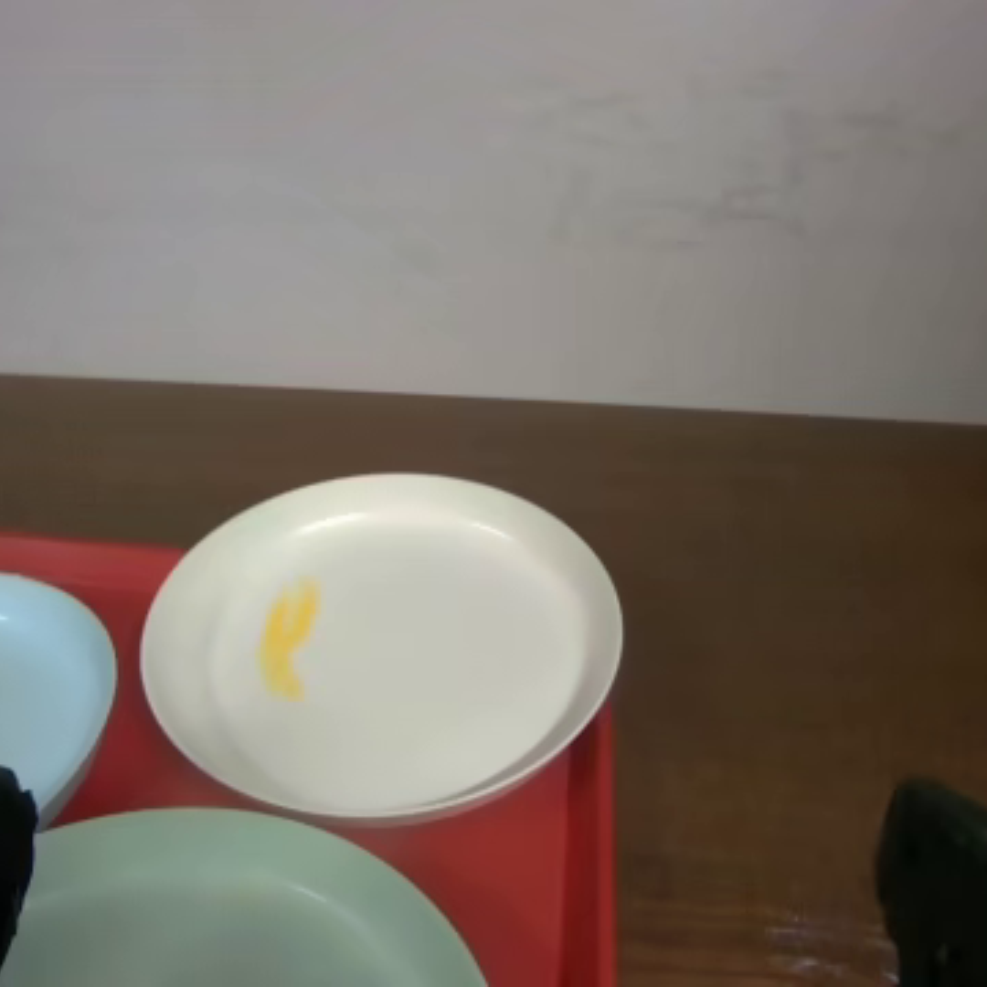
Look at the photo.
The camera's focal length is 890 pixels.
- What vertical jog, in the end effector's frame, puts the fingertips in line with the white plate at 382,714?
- Down by 146 mm
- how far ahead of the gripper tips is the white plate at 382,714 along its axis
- Approximately 199 mm
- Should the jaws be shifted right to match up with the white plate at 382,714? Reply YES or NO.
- NO
